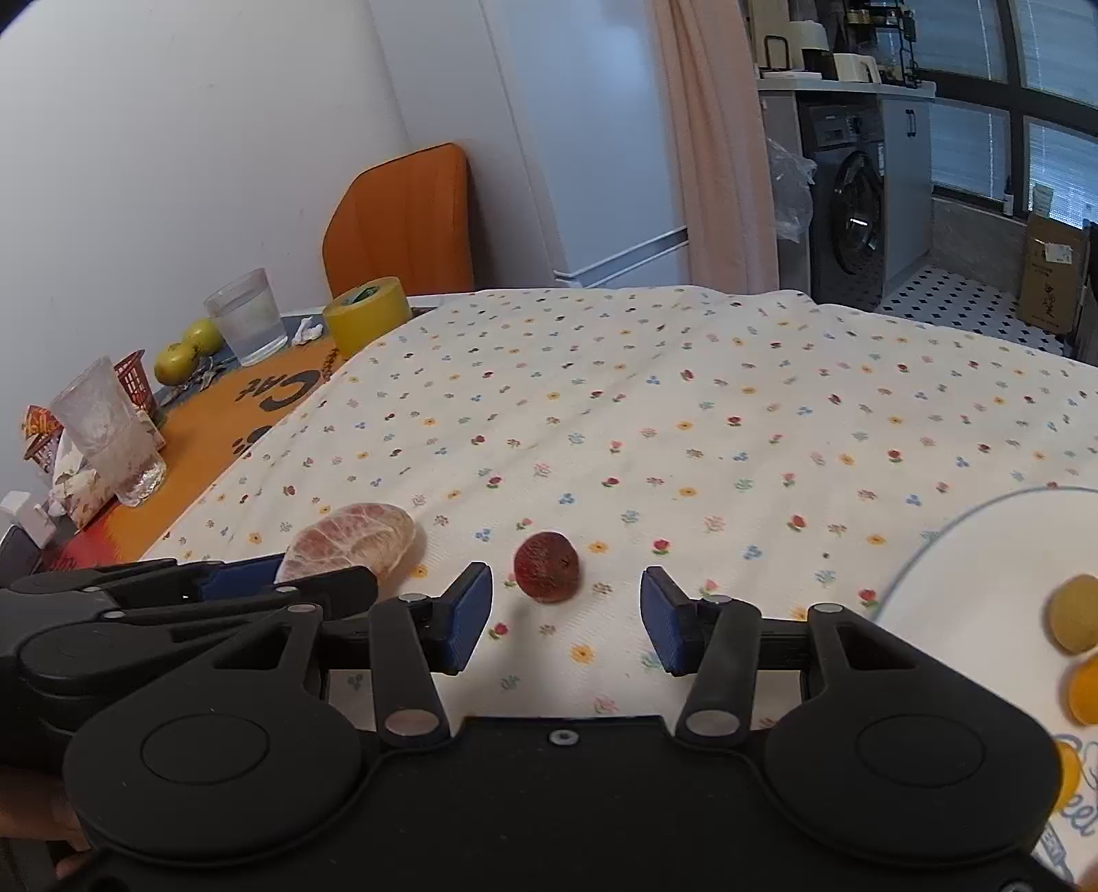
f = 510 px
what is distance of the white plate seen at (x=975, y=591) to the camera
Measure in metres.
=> 0.12 m
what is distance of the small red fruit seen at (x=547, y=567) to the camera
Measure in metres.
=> 0.19 m
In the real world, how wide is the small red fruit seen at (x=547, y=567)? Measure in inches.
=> 1 in
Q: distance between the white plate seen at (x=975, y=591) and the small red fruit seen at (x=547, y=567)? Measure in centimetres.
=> 15 cm
